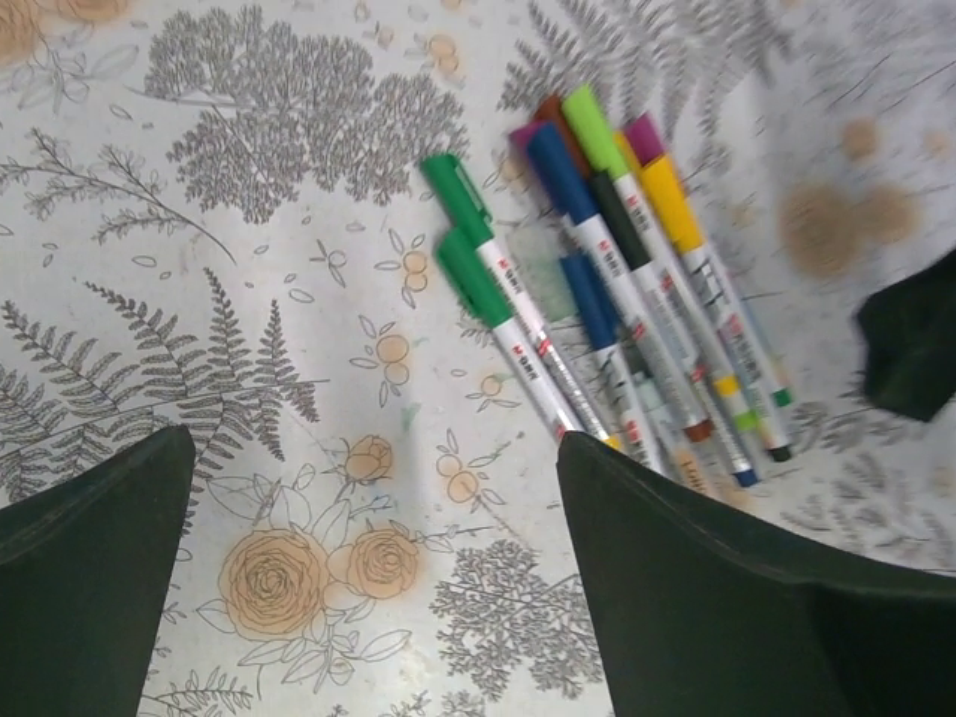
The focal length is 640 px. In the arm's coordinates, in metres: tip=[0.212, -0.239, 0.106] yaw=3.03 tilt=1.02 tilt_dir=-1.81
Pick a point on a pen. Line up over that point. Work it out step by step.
Pen: at (444, 172)
Where the gripper would land: (330, 448)
Offset right in the image ≈ 0.042 m
Offset up in the image ≈ 0.108 m
Image right, in the arm's axes = (cos(yaw), sin(yaw)) = (cos(3.03), sin(3.03)) = (-0.994, 0.111)
Image up, in the arm's axes = (-sin(yaw), cos(yaw)) = (-0.111, -0.994)
Move = offset right × image right + offset up × image up = 0.042 × (-0.994, 0.111) + 0.108 × (-0.111, -0.994) = (-0.054, -0.103) m
New position = tip + move = (0.212, -0.239) + (-0.054, -0.103) = (0.158, -0.342) m
Distance to move = √((-0.054)² + (-0.103)²) = 0.116 m
Lined up before moving (within 0.02 m)? 0.116 ≥ 0.02, so no
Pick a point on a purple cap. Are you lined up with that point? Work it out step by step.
Purple cap: at (643, 135)
Where the gripper would land: (330, 448)
Offset right in the image ≈ 0.129 m
Offset up in the image ≈ 0.133 m
Image right, in the arm's axes = (cos(yaw), sin(yaw)) = (cos(3.03), sin(3.03)) = (-0.994, 0.111)
Image up, in the arm's axes = (-sin(yaw), cos(yaw)) = (-0.111, -0.994)
Move = offset right × image right + offset up × image up = 0.129 × (-0.994, 0.111) + 0.133 × (-0.111, -0.994) = (-0.143, -0.118) m
New position = tip + move = (0.212, -0.239) + (-0.143, -0.118) = (0.069, -0.357) m
Distance to move = √((-0.143)² + (-0.118)²) = 0.185 m
Lined up (within 0.02 m)? 0.185 ≥ 0.02, so no
